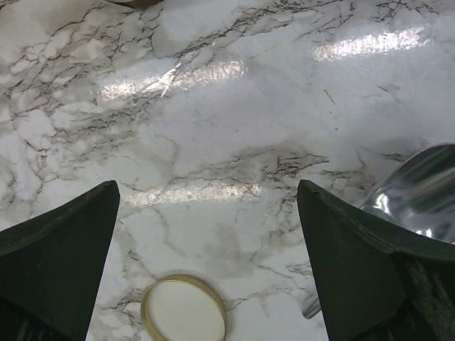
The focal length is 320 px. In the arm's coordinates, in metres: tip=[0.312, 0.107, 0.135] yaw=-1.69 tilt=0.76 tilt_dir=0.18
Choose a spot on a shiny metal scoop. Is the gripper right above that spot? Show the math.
Shiny metal scoop: pixel (429, 197)
Going straight down, the gripper lands at: (252, 147)
Gap right in the image ≈ 0.112 m
Gap up in the image ≈ -0.016 m
Image right, in the arm's axes = (cos(yaw), sin(yaw)) = (cos(-1.69), sin(-1.69)) = (-0.119, -0.993)
Image up, in the arm's axes = (-sin(yaw), cos(yaw)) = (0.993, -0.119)
Move = gap right × image right + gap up × image up = 0.112 × (-0.119, -0.993) + (-0.016) × (0.993, -0.119) = (-0.029, -0.109) m
New position = tip + move = (0.312, 0.107) + (-0.029, -0.109) = (0.283, -0.002) m
Distance to move = √((-0.029)² + (-0.109)²) = 0.113 m
Lined up (within 0.02 m)? 0.113 ≥ 0.02, so no
